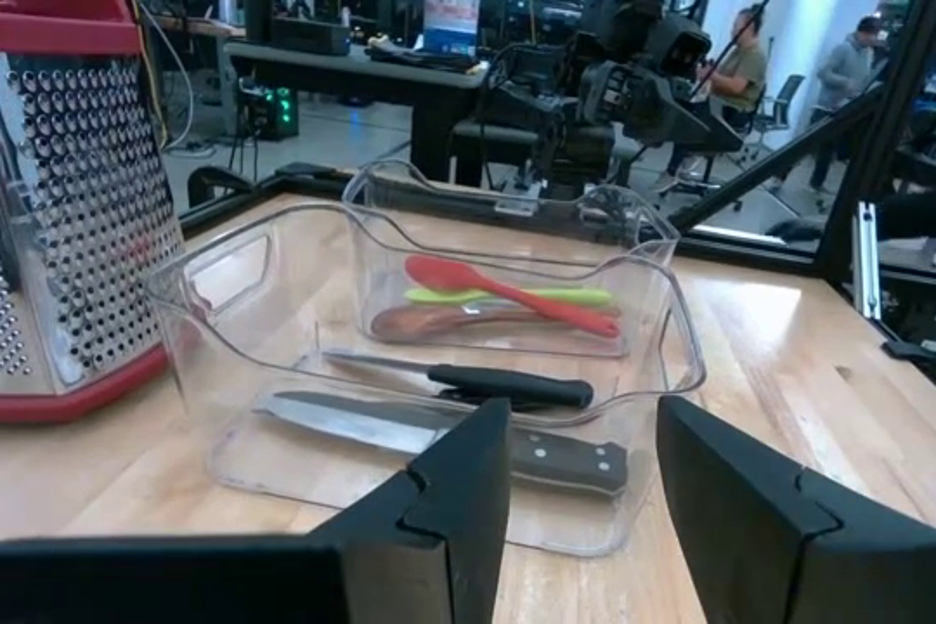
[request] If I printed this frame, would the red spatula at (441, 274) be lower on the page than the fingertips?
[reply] No.
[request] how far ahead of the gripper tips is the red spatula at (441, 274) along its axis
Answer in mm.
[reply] 388 mm more.
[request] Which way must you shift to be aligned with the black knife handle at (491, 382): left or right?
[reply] Looks like left.
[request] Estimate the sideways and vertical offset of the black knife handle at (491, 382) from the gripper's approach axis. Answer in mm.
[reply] Shift 34 mm left and 104 mm down.
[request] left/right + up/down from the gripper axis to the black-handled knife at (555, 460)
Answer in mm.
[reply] Shift 4 mm right and 123 mm down.
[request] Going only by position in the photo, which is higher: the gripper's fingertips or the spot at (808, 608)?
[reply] The gripper's fingertips are higher in the photo.
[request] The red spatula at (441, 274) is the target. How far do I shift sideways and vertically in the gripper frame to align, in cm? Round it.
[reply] It's 9 cm left and 8 cm down.
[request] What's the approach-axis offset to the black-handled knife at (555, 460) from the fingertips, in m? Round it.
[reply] Around 0.17 m forward.
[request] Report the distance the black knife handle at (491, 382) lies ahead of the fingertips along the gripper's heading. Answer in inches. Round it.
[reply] 9 in.
